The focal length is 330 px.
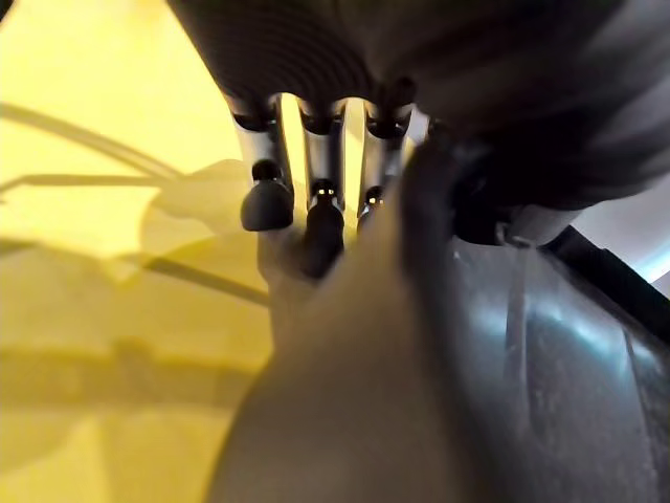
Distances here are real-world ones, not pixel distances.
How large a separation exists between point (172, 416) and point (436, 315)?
6.0 cm

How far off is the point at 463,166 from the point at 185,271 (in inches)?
3.69

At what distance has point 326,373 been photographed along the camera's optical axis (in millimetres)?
70

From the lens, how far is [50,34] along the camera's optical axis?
0.415ft

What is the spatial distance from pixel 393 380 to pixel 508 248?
0.347 ft

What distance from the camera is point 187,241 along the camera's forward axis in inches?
4.67

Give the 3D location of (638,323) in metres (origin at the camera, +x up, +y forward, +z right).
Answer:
(-0.022, 0.135, 0.122)

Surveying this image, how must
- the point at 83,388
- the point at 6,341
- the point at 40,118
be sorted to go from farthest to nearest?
the point at 40,118, the point at 6,341, the point at 83,388

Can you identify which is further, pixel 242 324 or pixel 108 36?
pixel 108 36

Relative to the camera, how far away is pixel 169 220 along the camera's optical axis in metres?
0.12

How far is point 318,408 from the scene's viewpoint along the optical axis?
6.6 cm

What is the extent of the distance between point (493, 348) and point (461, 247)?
29 mm

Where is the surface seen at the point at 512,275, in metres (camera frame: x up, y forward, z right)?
(-0.002, 0.105, 0.054)

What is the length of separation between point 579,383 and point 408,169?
10.1 cm

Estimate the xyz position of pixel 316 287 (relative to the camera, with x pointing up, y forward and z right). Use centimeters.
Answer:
(-0.5, 10.0, -0.8)

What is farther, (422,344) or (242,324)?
(242,324)

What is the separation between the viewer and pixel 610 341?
0.410ft

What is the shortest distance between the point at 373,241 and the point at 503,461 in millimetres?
64

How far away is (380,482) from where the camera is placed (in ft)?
0.25

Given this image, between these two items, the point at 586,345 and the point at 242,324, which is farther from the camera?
the point at 586,345

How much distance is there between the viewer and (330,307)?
0.08m

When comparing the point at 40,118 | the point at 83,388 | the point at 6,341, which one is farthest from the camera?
the point at 40,118

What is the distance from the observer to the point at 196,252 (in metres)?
0.12
